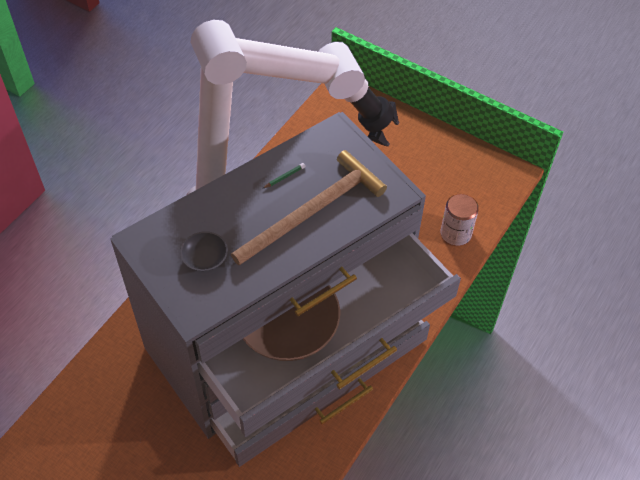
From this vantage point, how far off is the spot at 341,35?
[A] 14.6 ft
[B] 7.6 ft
B
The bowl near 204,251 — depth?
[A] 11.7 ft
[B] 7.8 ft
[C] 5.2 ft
C
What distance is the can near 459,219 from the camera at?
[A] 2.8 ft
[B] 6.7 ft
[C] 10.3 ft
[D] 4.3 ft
B
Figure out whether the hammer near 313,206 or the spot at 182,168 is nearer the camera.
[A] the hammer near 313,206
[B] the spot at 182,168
A
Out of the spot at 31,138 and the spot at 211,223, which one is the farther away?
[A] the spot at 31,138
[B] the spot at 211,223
A
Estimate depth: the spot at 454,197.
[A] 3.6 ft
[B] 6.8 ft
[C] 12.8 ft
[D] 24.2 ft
B
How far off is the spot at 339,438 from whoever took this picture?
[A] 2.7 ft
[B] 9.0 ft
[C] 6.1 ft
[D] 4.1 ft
C
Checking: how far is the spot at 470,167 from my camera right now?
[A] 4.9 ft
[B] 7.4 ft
B
